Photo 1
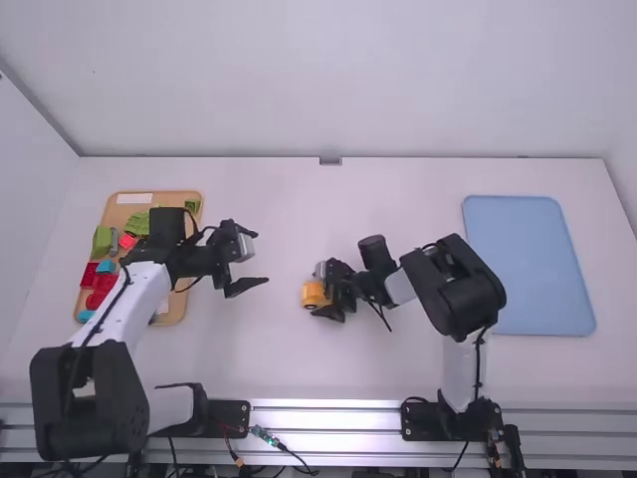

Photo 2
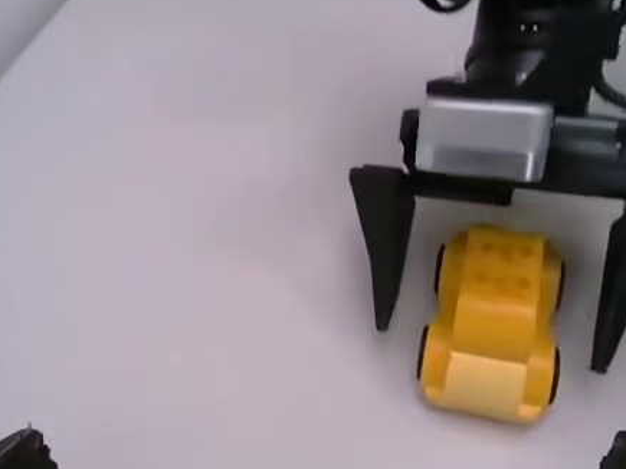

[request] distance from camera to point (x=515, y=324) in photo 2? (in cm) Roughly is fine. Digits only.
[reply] 23
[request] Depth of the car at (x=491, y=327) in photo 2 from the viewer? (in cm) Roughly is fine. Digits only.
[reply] 24
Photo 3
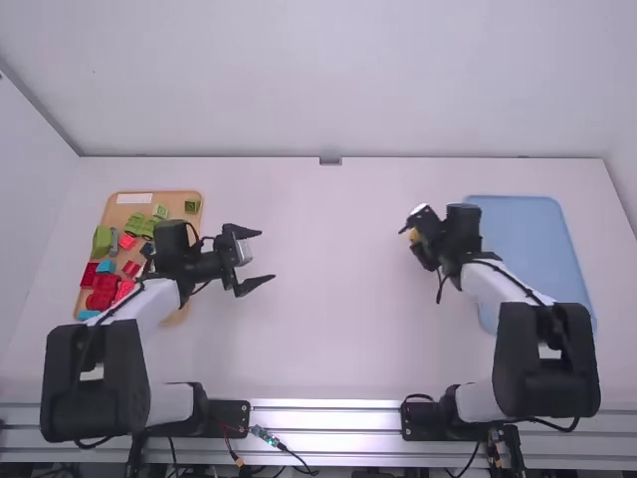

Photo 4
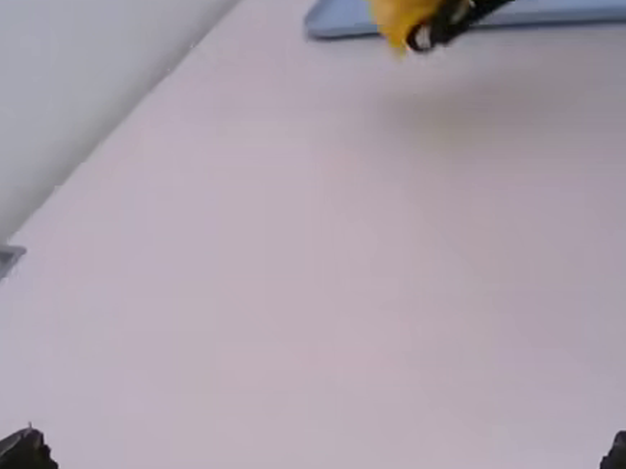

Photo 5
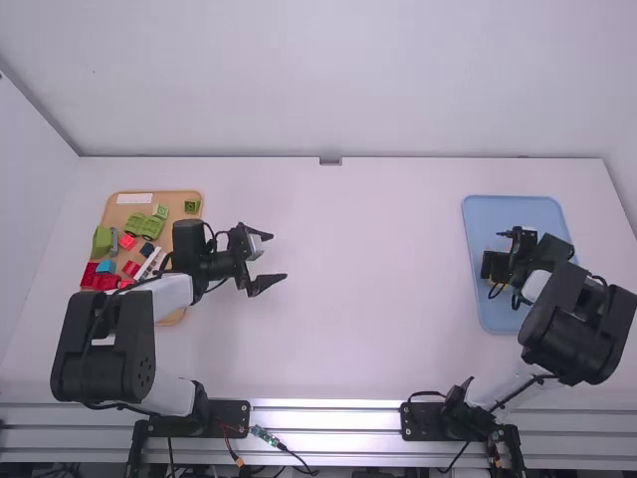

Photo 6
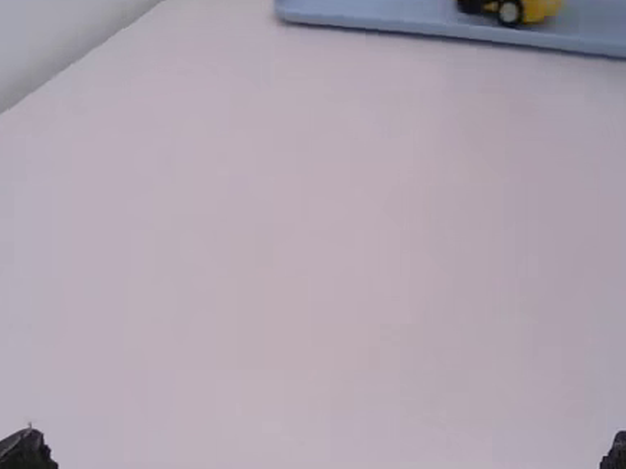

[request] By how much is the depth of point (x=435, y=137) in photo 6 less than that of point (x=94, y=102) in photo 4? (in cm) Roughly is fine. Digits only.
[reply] 17
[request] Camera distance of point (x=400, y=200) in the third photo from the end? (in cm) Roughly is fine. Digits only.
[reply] 38
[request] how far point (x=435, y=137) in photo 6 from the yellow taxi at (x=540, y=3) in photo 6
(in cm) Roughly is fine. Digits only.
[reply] 20
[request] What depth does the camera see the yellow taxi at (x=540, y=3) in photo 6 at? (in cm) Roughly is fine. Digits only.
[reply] 50
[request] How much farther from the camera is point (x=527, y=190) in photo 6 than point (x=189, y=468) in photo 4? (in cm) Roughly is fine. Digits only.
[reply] 8
